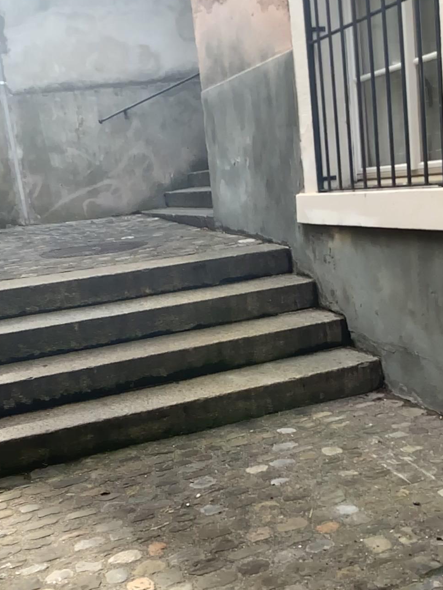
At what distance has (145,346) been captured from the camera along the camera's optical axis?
11.5 ft

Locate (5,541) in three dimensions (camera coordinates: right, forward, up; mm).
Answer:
(-688, 2286, -785)

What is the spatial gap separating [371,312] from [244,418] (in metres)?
0.81

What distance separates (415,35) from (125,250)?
2.11m

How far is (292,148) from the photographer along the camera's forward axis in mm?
3926

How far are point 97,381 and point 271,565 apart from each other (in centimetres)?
154

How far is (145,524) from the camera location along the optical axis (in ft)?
7.60

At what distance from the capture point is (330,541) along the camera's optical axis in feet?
6.81

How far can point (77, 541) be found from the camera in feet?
7.35

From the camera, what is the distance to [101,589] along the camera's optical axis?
1954 millimetres

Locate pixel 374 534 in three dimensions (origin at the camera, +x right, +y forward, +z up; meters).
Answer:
(0.45, 2.09, -0.70)

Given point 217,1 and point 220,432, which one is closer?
point 220,432

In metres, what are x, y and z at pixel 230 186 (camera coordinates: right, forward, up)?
(0.06, 4.91, 0.73)

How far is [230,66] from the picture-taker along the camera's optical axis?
14.9 ft

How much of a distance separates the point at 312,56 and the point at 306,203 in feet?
2.56

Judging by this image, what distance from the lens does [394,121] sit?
11.2 ft

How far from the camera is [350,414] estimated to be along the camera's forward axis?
3.10 meters

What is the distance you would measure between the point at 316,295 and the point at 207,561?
2.14 meters

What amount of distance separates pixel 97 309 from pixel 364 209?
1.43 metres
